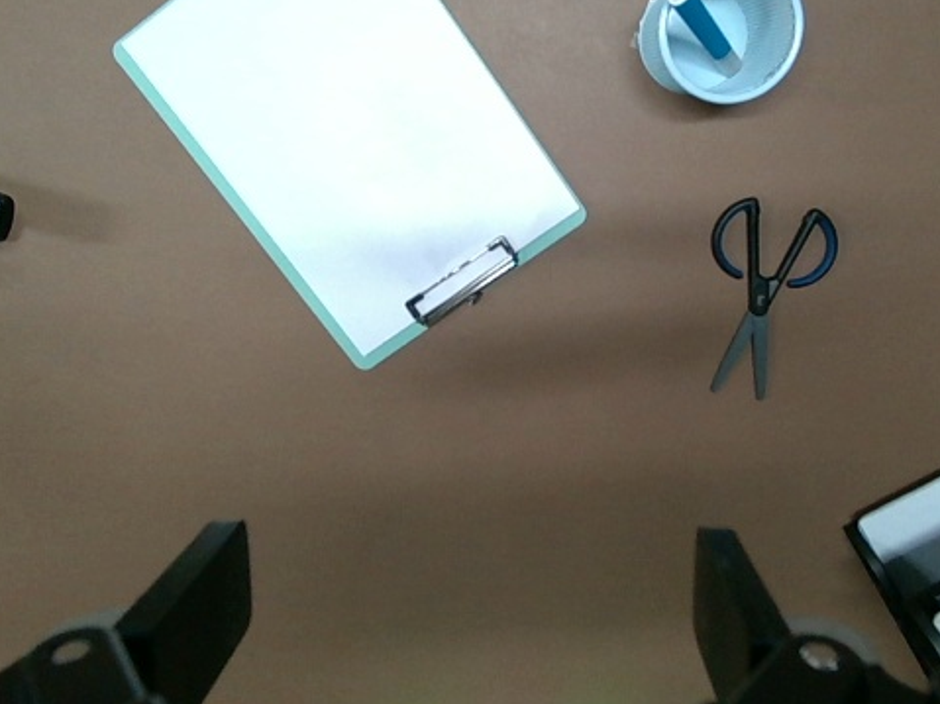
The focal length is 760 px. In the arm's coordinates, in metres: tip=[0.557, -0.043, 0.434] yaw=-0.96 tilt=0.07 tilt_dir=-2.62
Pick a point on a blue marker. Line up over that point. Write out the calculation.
Blue marker: at (683, 0)
Going straight down, the gripper lands at: (512, 246)
Gap right in the image ≈ 0.105 m
Gap up in the image ≈ 0.164 m
Image right, in the arm's axes = (cos(yaw), sin(yaw)) = (cos(-0.96), sin(-0.96)) = (0.574, -0.819)
Image up, in the arm's axes = (-sin(yaw), cos(yaw)) = (0.819, 0.574)
Move = gap right · image right + gap up · image up = 0.105 · (0.574, -0.819) + 0.164 · (0.819, 0.574) = (0.195, 0.008) m
Goal = tip + move = (0.557, -0.043) + (0.195, 0.008) = (0.752, -0.035) m
Length of the move = √(0.195² + 0.008²) = 0.195 m
Already lined up (within 0.02 m)? 0.195 ≥ 0.02, so no
